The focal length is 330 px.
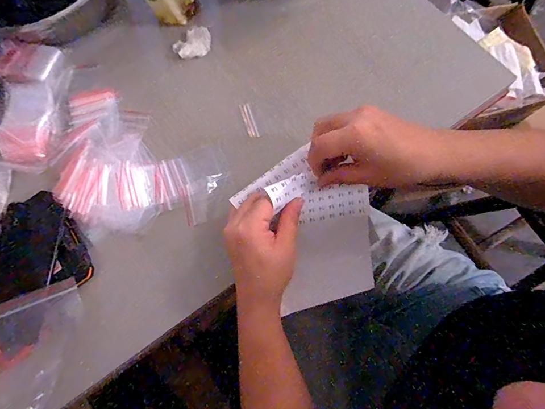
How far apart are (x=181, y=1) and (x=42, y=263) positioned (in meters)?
0.371

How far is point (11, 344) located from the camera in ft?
1.156

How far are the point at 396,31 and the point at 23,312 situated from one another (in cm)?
55.8

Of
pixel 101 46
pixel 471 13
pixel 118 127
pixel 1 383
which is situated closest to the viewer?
pixel 1 383

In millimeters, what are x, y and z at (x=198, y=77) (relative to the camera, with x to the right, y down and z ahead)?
(-99, -170, 448)

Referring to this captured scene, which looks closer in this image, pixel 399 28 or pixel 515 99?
pixel 399 28

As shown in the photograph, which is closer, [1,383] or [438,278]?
[1,383]

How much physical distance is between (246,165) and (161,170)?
0.343ft

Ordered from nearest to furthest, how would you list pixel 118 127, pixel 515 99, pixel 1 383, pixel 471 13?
1. pixel 1 383
2. pixel 118 127
3. pixel 515 99
4. pixel 471 13

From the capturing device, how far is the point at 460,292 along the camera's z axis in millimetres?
461

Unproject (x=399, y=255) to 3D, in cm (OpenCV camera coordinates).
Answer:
(19.6, 7.9, 51.3)

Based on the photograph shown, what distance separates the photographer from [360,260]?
419 mm

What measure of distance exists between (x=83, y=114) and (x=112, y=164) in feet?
0.314

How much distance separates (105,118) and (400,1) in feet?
1.382

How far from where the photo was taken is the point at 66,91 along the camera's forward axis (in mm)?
468

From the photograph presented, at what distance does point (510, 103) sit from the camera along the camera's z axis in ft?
2.161

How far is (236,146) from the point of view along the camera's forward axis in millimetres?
414

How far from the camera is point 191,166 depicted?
16.21 inches

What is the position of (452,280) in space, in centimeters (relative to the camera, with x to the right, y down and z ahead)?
(27.1, 11.5, 49.9)

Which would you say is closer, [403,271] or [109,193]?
[109,193]

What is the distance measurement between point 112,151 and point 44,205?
9.7cm

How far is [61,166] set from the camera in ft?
1.381

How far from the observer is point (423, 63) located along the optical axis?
448 millimetres
